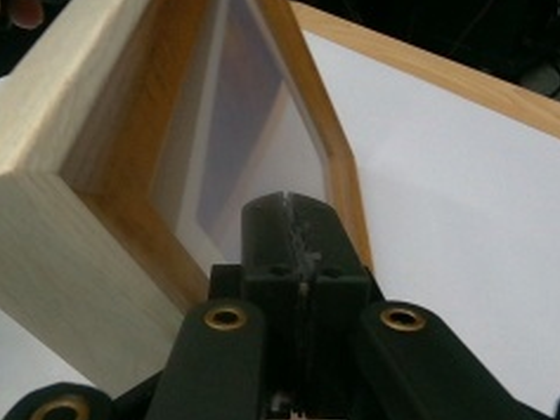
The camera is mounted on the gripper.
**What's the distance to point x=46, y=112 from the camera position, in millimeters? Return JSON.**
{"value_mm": 70}

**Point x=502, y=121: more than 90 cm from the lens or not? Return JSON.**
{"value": false}

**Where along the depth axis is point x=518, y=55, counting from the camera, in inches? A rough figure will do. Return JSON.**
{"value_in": 62}

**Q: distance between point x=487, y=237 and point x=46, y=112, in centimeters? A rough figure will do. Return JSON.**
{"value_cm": 29}

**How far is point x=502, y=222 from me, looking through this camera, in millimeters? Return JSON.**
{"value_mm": 323}

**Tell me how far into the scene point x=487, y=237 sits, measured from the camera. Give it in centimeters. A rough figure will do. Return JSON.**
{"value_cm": 31}

